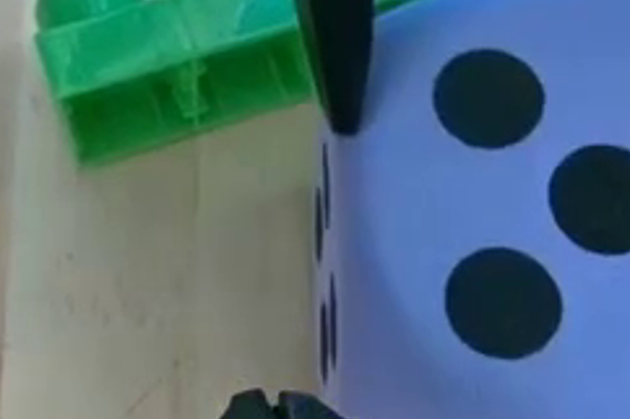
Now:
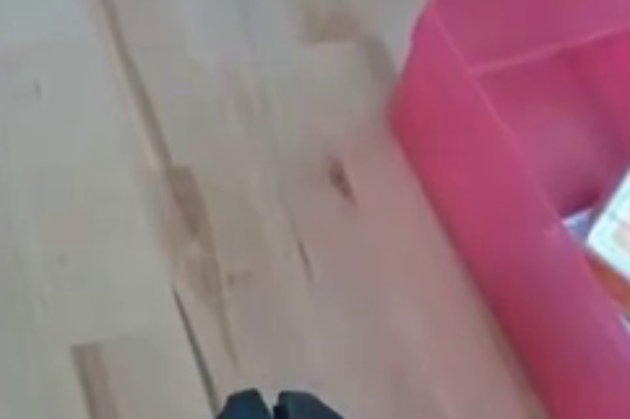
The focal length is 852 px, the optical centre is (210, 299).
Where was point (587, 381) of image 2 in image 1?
out of view
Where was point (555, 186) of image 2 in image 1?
out of view
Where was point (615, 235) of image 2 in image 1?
out of view
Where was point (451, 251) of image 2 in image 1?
out of view
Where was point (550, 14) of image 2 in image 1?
out of view
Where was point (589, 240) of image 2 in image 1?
out of view
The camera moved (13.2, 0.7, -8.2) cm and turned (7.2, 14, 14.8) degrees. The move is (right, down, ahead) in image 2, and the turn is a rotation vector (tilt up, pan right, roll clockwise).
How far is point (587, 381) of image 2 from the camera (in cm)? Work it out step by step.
Match in image 1: out of view, so can't triangulate
Depth by eye ~ 30.3 cm
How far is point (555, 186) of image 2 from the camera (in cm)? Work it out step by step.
Match in image 1: out of view, so can't triangulate
Depth by eye ~ 37.8 cm
